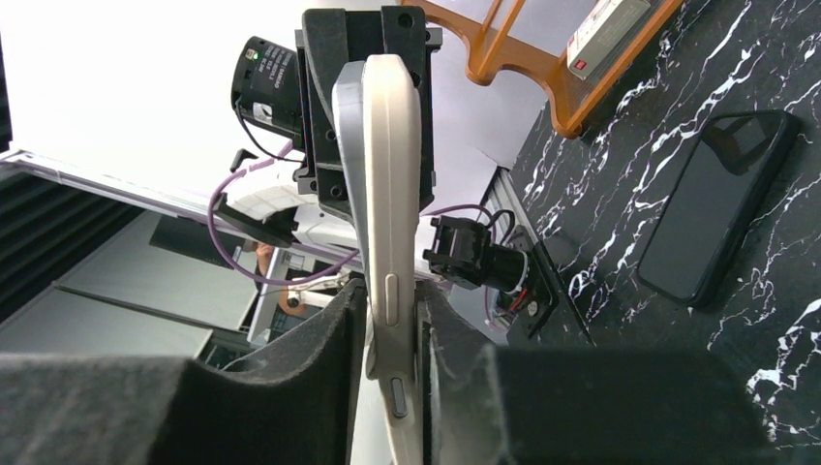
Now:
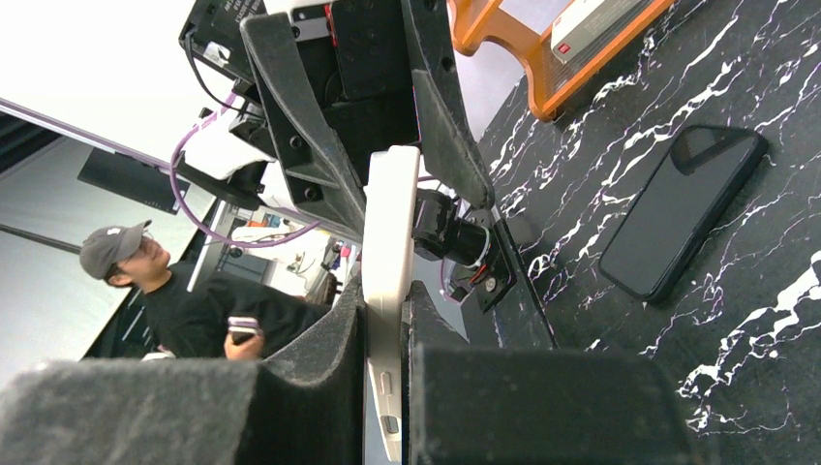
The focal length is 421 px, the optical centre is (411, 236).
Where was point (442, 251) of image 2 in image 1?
[480, 278]
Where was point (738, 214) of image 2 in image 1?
[778, 200]
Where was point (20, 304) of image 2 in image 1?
hidden
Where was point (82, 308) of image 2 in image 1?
hidden
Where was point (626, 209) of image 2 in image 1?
[660, 213]
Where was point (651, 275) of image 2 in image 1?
[691, 277]
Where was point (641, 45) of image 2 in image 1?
[657, 48]
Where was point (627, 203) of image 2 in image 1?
[661, 207]
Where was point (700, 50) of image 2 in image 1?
[717, 42]
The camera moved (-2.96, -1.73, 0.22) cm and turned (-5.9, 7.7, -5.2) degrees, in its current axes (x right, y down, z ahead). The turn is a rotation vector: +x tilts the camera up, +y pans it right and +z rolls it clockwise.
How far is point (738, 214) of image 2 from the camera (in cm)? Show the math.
In image 1: (778, 200)
Lens distortion: small
Corrected for the turn = (778, 200) rotated by (5.9, -7.7, 5.2) degrees = (695, 190)
Parallax in x = 695 - 738 = -43 px
Pixels from centre = 695 - 411 = 284 px
Depth = (focal length * move right - pixels from centre * move ahead) / parallax = (421 * (-2.96) - 284 * 0.22) / (-43) = (-1246.16 - 62.48) / (-43) = -1308.64 / (-43) = 30.4 cm
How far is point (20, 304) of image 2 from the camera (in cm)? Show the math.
In image 1: hidden, so can't triangulate
Depth by eye: about 247.4 cm
